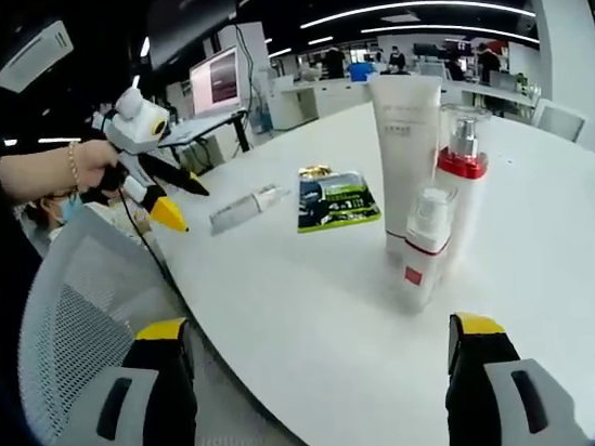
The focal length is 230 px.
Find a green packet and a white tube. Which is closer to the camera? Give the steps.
Green packet: pixel (334, 198), depth ≈ 36.6 cm
White tube: pixel (405, 100), depth ≈ 15.3 cm
Comparison: 15.3 < 36.6
Closer to the camera: white tube
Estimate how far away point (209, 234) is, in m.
0.360
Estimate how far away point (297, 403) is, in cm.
14.2
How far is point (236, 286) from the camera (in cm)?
25.8
